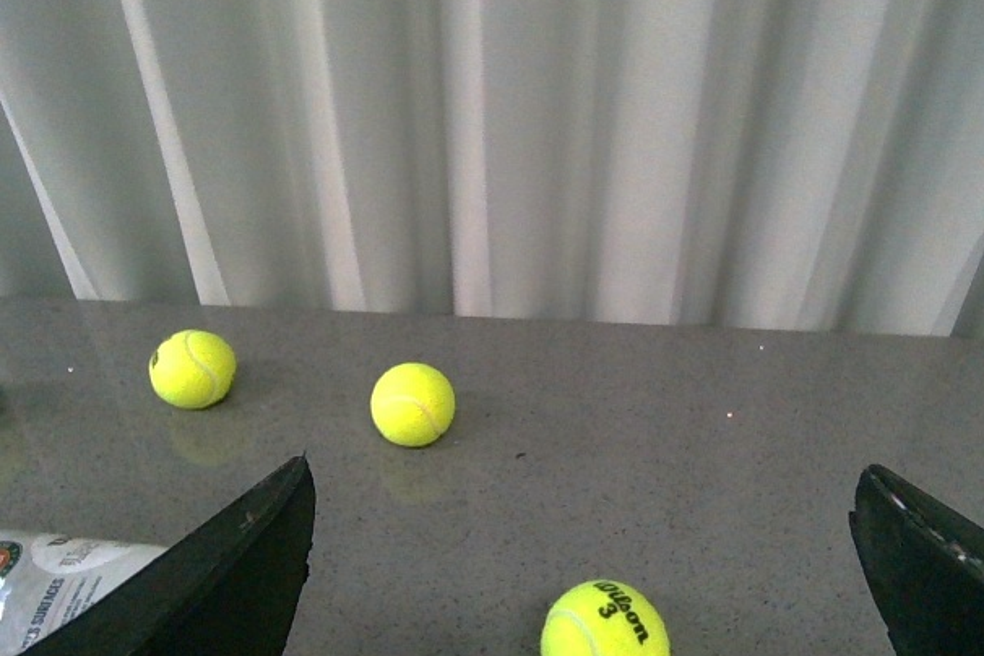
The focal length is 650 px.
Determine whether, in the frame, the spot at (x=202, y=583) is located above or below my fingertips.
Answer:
below
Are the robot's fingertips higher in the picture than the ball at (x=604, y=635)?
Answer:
yes
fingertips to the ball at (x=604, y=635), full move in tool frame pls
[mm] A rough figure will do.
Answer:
34 millimetres right, 221 millimetres down, 127 millimetres forward
